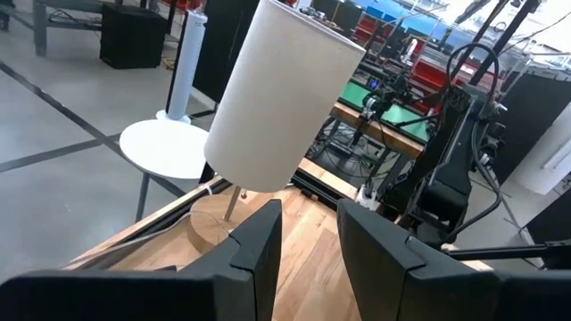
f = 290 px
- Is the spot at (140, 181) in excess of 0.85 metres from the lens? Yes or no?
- Yes
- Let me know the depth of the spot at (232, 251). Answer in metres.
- About 0.066 metres
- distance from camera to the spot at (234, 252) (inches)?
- About 2.6 inches
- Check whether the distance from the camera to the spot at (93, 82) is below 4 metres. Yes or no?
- Yes
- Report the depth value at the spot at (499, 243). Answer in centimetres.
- About 286.3 centimetres
